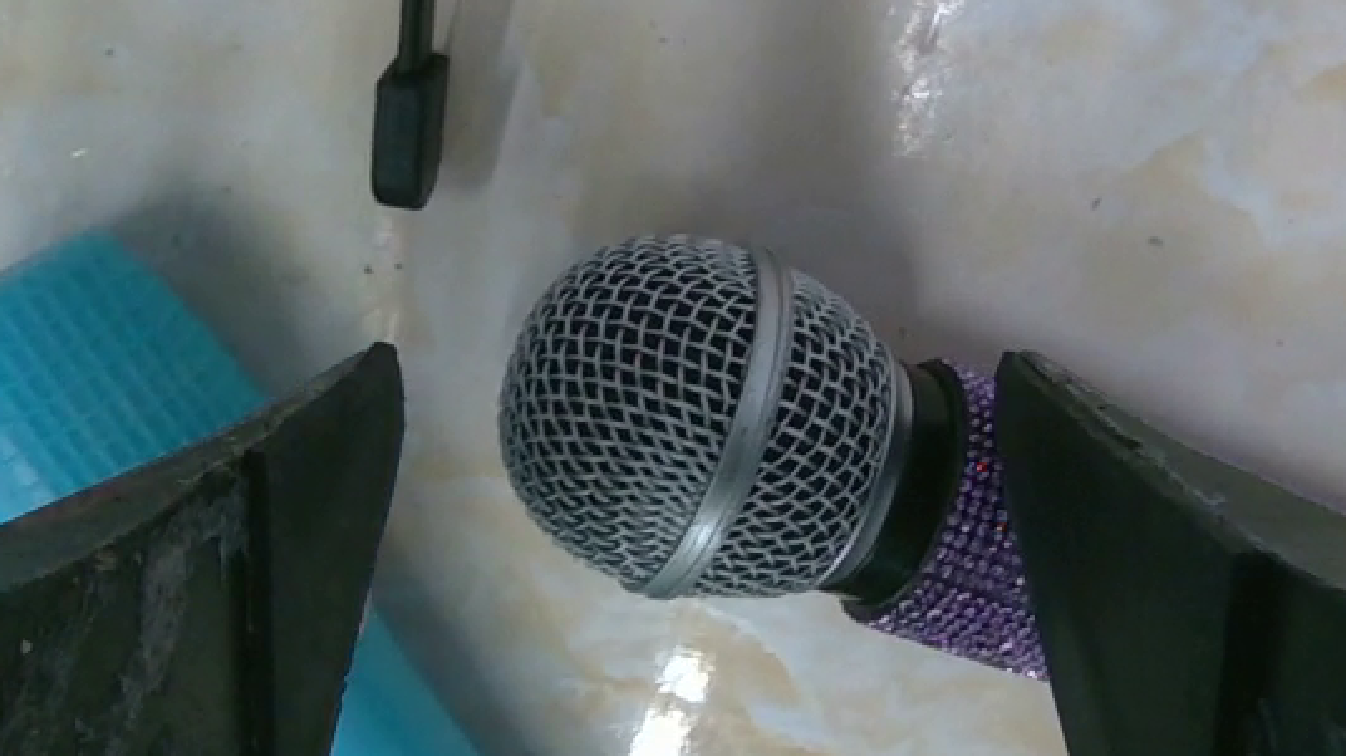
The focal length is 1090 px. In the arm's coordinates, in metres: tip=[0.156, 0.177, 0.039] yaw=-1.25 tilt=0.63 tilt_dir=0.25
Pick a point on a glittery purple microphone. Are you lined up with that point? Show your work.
Glittery purple microphone: pixel (744, 460)
Going straight down, the gripper lands at: (697, 373)
Offset right in the picture ≈ 0.006 m
Offset up in the picture ≈ -0.002 m
Picture right, in the arm's axes = (cos(yaw), sin(yaw)) = (cos(-1.25), sin(-1.25)) = (0.315, -0.949)
Picture up, in the arm's axes = (-sin(yaw), cos(yaw)) = (0.949, 0.315)
Move = offset right × picture right + offset up × picture up = 0.006 × (0.315, -0.949) + (-0.002) × (0.949, 0.315) = (0.000, -0.006) m
Target = tip + move = (0.156, 0.177) + (0.000, -0.006) = (0.156, 0.171) m
Length of the move = √(0.000² + (-0.006)²) = 0.006 m
Lined up (within 0.02 m)? 0.006 < 0.02, so yes
